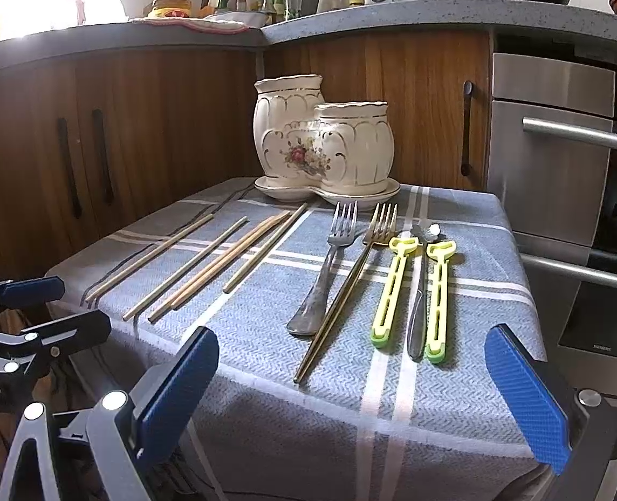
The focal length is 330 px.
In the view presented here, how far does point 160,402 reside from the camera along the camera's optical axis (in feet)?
0.25

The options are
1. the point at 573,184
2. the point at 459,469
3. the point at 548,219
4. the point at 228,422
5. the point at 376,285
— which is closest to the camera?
the point at 459,469

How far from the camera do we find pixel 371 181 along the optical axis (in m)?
0.34

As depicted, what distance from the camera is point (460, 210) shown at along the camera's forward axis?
0.35 metres

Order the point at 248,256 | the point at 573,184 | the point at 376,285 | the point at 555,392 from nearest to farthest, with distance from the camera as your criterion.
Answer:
the point at 555,392, the point at 376,285, the point at 248,256, the point at 573,184

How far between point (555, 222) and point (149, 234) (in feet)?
1.88

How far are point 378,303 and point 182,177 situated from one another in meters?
0.49

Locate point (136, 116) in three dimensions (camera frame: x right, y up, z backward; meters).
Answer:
(-0.292, 0.216, -0.468)

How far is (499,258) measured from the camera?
0.24 metres

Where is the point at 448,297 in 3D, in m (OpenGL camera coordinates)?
(0.091, -0.031, -0.203)

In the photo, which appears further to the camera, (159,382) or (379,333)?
(379,333)

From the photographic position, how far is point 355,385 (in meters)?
0.15

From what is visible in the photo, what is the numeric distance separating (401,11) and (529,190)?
0.35 meters

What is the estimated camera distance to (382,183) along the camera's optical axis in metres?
0.35

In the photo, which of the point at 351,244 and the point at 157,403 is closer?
the point at 157,403

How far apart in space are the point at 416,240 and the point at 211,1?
107.3cm

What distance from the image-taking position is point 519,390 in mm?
76

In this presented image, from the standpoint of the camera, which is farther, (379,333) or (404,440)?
(379,333)

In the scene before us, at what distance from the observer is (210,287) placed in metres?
0.24

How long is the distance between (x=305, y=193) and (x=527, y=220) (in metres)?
0.36

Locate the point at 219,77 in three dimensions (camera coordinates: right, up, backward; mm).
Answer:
(-185, 337, -577)

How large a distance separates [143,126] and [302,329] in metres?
0.48

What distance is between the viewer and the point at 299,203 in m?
0.41
